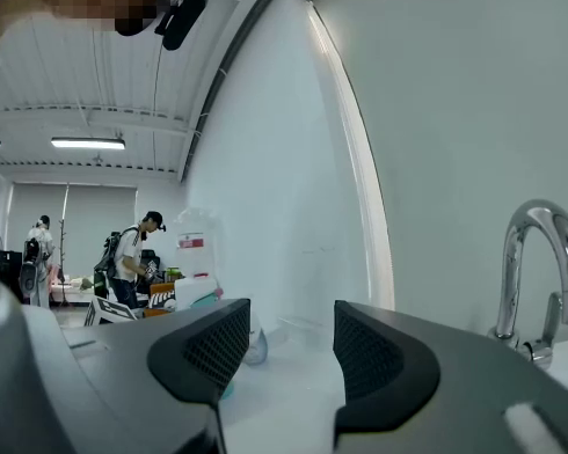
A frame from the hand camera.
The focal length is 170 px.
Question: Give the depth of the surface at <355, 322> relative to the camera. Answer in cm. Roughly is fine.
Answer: Roughly 8 cm from the viewpoint.

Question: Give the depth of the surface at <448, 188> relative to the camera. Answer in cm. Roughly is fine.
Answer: Roughly 30 cm from the viewpoint.

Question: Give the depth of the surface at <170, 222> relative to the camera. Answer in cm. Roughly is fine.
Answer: Roughly 339 cm from the viewpoint.

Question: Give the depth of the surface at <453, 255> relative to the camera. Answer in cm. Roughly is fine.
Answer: Roughly 29 cm from the viewpoint.

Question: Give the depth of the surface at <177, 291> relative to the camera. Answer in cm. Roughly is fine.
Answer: Roughly 103 cm from the viewpoint.

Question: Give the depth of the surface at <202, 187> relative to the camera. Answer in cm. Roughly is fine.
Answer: Roughly 173 cm from the viewpoint.

